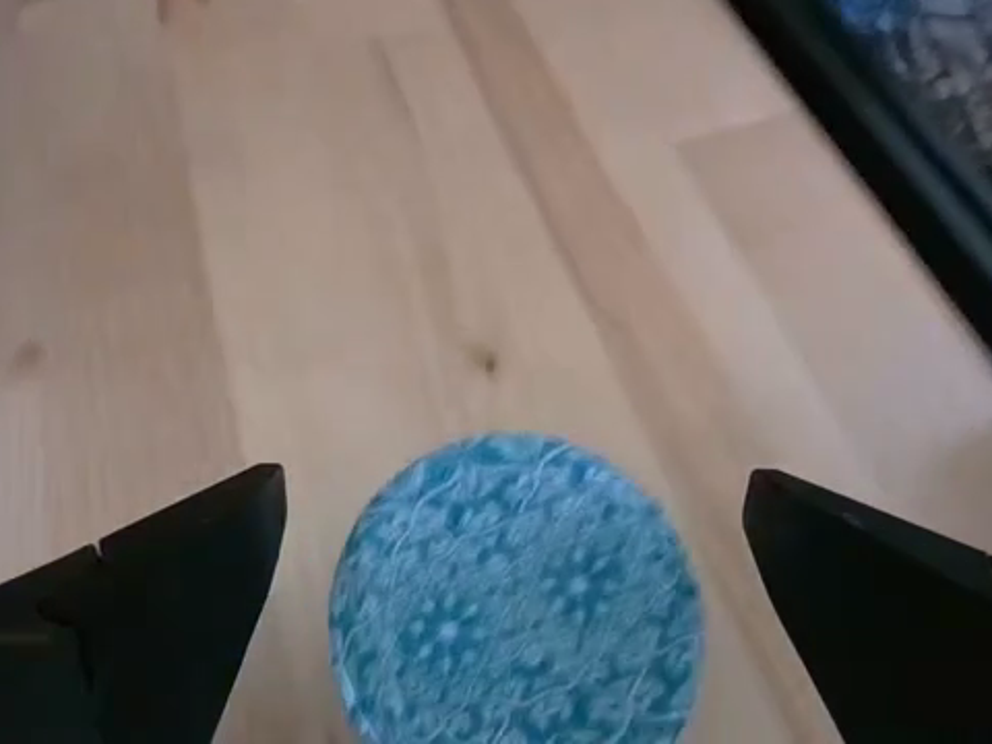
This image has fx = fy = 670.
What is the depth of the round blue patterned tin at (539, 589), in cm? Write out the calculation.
Actual size ~ 6.0 cm
Edges: (333, 589), (697, 589)
Apparent size = 697 - 333 = 364 px
Depth = focal length * actual size / apparent size = 670 * 6.0 / 364 = 11.0 cm
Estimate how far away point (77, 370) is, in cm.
17.4
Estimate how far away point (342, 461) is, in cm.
16.2
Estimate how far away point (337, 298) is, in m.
0.182
